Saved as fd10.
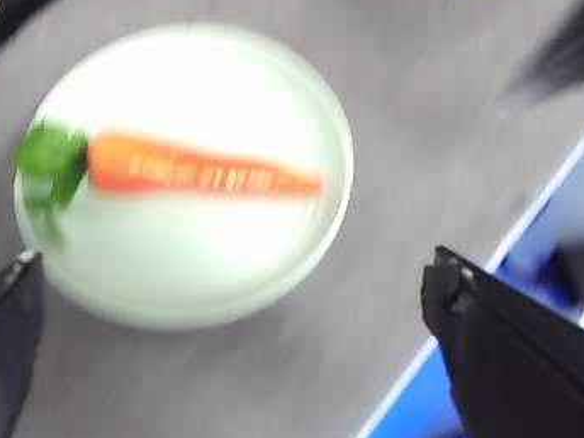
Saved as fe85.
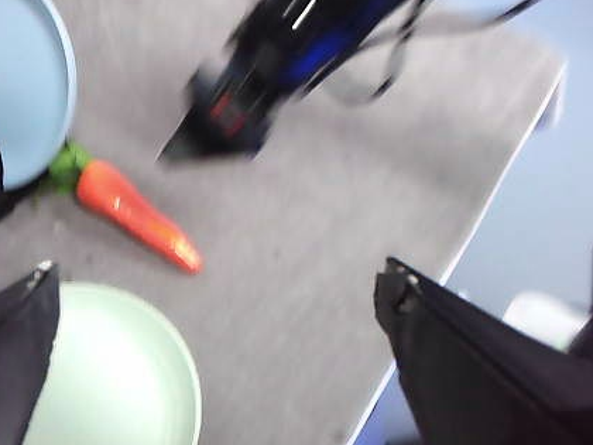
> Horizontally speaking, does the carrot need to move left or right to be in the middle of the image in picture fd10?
right
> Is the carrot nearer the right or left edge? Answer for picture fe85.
left
